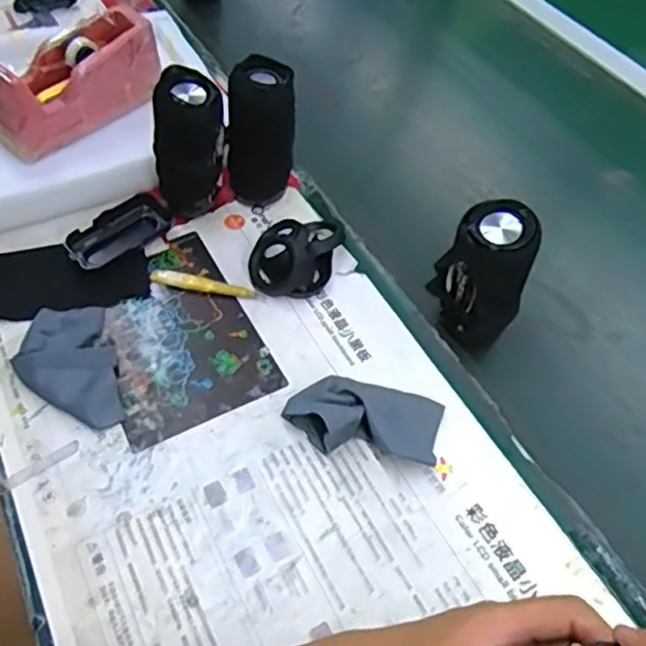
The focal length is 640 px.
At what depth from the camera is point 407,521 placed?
0.512 meters

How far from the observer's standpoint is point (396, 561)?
49.2 cm

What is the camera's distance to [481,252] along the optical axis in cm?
52.5

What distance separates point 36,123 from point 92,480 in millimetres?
405

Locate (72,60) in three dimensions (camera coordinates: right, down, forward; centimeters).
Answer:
(-28.0, -29.4, 69.8)

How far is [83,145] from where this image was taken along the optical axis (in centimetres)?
73.0

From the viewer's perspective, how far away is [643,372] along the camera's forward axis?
615 mm

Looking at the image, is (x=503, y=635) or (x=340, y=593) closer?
(x=503, y=635)

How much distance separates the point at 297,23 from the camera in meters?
0.996

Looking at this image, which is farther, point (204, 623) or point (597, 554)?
point (597, 554)

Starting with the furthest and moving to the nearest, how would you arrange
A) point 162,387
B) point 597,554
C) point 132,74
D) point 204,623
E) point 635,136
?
point 635,136, point 132,74, point 162,387, point 597,554, point 204,623

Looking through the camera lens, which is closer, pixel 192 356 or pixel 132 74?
pixel 192 356

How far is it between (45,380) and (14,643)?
23.0 cm

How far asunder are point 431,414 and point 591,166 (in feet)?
1.435

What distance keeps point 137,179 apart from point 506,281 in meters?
0.407

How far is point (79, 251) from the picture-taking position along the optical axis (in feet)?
2.088

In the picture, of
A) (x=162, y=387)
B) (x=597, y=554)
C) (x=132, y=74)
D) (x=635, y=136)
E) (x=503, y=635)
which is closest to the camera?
(x=503, y=635)

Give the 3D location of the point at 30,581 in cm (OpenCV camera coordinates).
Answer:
(-21.8, 19.2, 47.3)

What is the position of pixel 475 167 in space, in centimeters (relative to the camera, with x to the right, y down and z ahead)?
(18.4, -18.9, 78.4)

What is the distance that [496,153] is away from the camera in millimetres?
795

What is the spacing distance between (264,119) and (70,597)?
0.453 meters

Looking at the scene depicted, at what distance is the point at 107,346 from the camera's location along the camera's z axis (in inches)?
22.87

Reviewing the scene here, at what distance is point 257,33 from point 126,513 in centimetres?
76.1
